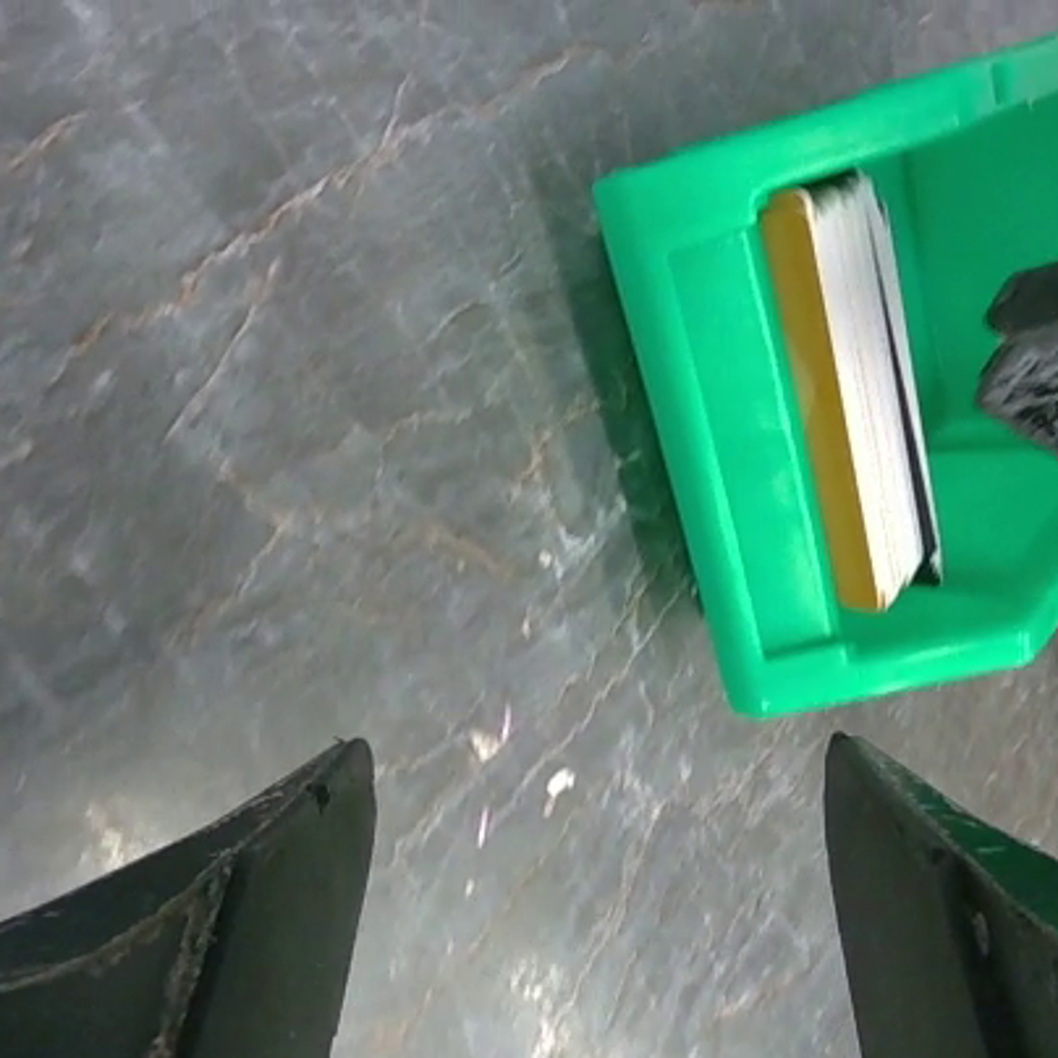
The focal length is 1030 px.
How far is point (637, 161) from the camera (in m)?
0.234
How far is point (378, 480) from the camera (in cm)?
19.2
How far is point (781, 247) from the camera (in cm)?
19.3
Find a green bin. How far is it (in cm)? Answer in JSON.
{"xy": [1033, 155], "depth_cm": 30.5}
